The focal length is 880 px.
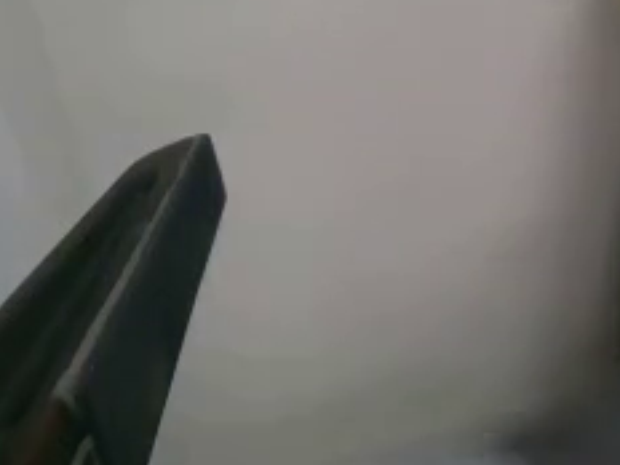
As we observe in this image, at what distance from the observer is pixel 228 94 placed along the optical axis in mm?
662

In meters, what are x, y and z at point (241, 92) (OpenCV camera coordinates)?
(-0.047, -0.104, 0.662)

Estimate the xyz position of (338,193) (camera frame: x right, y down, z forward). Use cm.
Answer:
(2.6, -3.3, 74.6)

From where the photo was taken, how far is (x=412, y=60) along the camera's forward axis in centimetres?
66.9

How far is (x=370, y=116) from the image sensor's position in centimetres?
69.8

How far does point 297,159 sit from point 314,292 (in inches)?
6.21

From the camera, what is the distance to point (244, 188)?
28.47 inches

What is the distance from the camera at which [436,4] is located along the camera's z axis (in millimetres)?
640

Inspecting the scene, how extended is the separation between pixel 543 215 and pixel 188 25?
15.10 inches

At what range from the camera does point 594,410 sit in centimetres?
100.6

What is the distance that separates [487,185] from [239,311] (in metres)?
0.25

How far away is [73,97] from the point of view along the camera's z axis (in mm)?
639

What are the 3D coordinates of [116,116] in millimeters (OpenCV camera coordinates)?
(-134, -83, 658)

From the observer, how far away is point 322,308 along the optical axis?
0.84 meters

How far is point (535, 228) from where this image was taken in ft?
2.72
